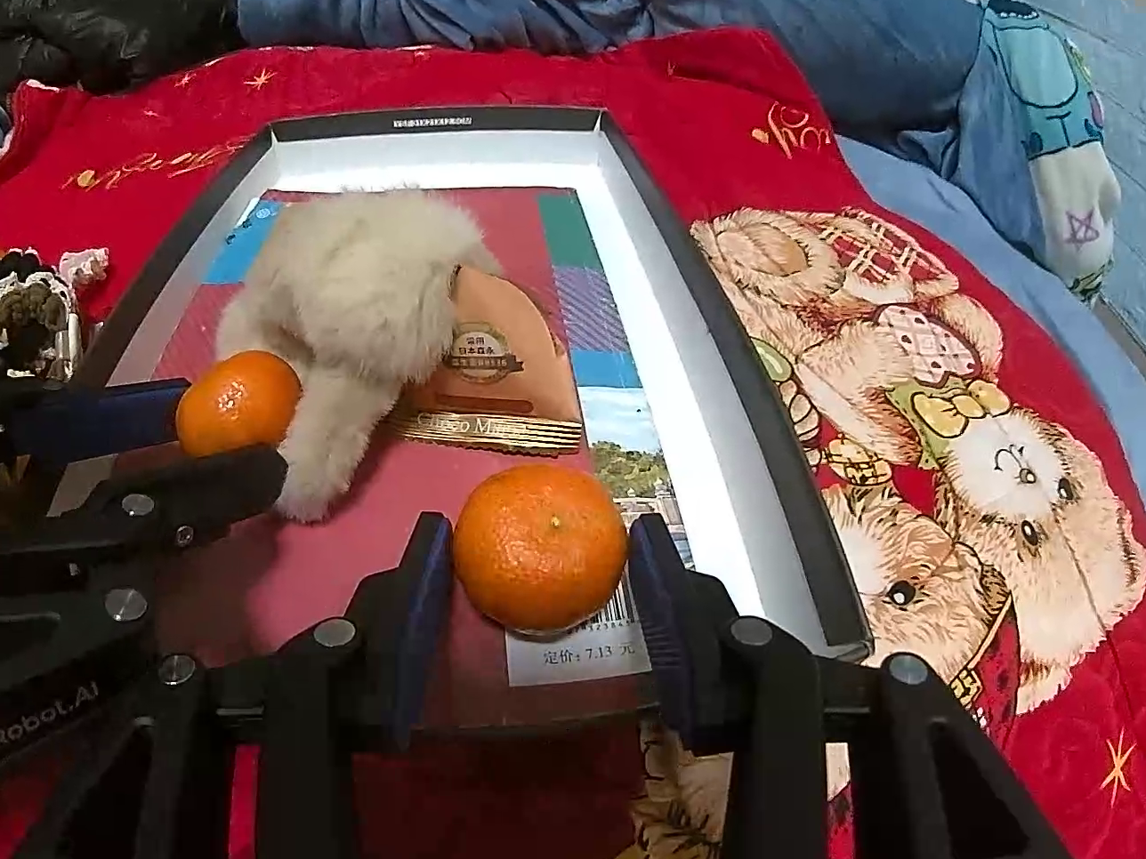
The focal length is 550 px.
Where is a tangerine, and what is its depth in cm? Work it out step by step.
Pixel: (539, 533)
Edges: (525, 632), (553, 465)
Size in pixels = √((553 - 525)² + (632 - 465)²) = 169 px
Real size ≈ 3.7 cm
Distance = focal length · real size / size in pixels = 550 · 3.7 / 169 = 12.0 cm
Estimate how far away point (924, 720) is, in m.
0.053
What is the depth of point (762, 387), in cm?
14.7
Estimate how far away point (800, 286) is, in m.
0.240
